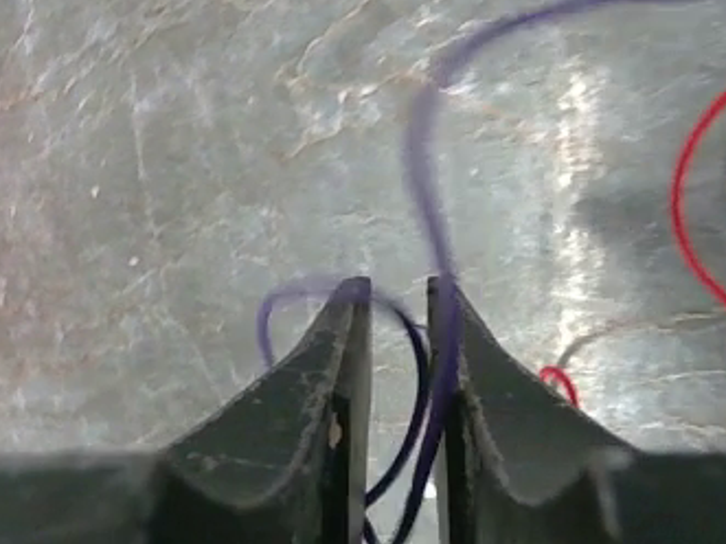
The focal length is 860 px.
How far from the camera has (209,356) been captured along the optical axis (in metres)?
0.258

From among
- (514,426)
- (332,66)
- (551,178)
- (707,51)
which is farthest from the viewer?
(332,66)

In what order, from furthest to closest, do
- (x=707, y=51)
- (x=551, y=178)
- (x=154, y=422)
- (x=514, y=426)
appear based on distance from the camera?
(x=154, y=422) → (x=551, y=178) → (x=707, y=51) → (x=514, y=426)

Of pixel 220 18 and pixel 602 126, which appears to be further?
pixel 220 18

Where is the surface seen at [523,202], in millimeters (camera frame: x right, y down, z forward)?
(36, -16, 190)

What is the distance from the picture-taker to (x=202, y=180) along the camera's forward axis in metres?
0.244

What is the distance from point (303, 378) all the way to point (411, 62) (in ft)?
0.379

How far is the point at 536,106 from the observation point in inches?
7.21

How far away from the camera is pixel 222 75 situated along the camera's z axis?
0.231 m

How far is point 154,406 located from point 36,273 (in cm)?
6.5

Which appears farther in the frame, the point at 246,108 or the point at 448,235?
the point at 246,108

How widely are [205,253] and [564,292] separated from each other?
4.27 inches

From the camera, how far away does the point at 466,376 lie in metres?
0.102

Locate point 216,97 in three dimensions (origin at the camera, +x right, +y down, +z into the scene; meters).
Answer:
(-0.040, -0.048, 0.235)

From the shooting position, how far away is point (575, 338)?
191 millimetres

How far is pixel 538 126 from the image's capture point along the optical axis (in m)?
0.184

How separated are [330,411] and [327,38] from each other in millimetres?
138

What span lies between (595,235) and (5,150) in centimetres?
20.6

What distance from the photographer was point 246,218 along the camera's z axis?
0.780 feet

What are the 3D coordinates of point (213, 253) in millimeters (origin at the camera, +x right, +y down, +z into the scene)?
(-42, -6, 248)

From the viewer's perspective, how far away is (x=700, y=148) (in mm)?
166

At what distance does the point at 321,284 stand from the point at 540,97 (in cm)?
7.9

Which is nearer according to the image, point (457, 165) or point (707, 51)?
point (707, 51)
